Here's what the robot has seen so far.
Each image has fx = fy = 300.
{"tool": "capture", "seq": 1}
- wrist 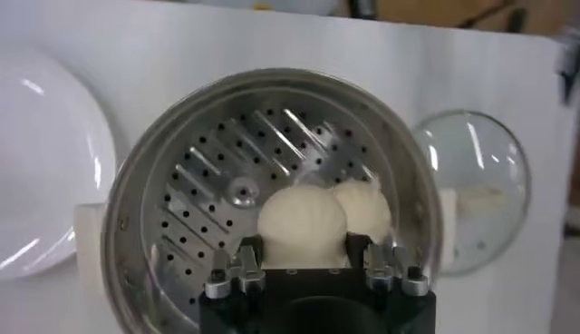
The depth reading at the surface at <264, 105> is 30.9 cm.
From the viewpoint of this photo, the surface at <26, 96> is 39.7 cm away.
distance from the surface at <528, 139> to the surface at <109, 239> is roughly 65.7 cm
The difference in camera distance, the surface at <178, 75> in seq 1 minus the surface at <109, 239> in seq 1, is 19.7 cm.
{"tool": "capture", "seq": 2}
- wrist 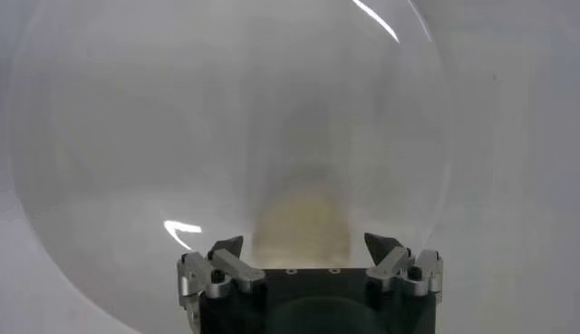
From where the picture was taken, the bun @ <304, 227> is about 25.0 cm away.
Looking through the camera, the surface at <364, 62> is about 23.6 cm away.
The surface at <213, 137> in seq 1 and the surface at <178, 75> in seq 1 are 18.6 cm apart.
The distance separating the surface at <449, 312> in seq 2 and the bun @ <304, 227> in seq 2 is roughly 17.9 cm.
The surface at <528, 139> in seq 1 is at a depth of 53.6 cm.
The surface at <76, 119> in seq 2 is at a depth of 20.5 cm.
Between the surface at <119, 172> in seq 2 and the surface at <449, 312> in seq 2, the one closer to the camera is the surface at <119, 172> in seq 2.
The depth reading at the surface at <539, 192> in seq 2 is 29.2 cm.
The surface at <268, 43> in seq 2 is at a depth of 22.7 cm.
